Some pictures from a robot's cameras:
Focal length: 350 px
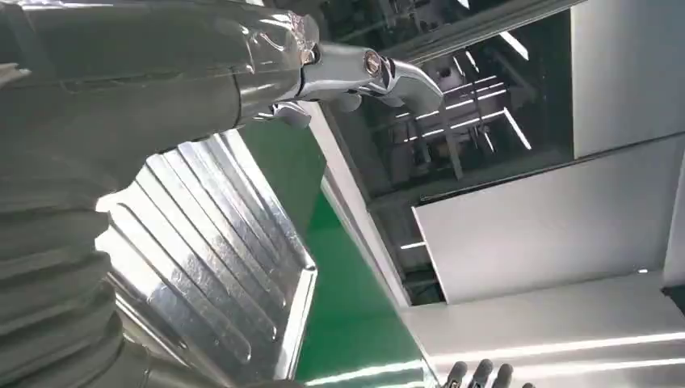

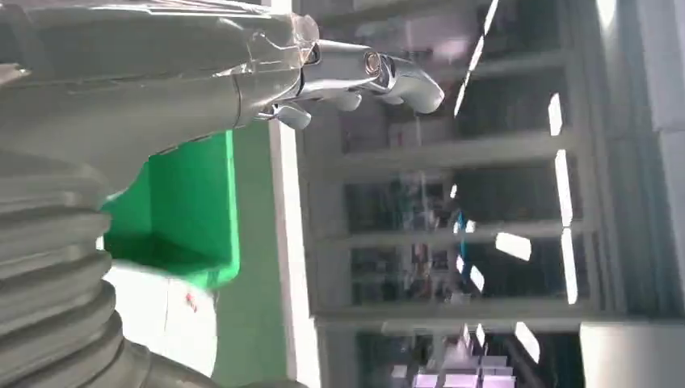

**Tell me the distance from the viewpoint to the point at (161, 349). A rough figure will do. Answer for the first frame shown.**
10 inches

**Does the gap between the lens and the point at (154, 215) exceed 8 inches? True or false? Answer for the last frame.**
True

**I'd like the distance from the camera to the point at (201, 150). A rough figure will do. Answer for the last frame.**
18 inches

